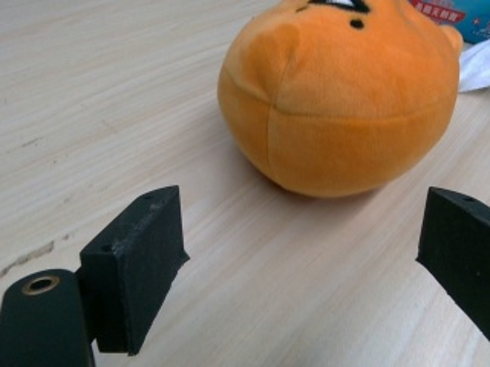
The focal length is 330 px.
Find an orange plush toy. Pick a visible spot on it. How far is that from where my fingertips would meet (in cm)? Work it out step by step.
Where the fingertips would meet: pixel (300, 205), depth ≈ 11.4 cm
Orange plush toy: pixel (339, 78), depth ≈ 12.9 cm
Ahead = object depth - fingertip depth = 12.9 - 11.4 = 1.5 cm
Right of the fingertips ≈ 1.6 cm
Down from the fingertips ≈ -4.8 cm
Straight-line distance = √(ahead² + right² + down²) = √(1.5² + 1.6² + (-4.8)²) = 5.3 cm
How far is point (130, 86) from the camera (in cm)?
26.1
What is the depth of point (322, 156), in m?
0.144
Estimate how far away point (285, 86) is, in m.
0.132
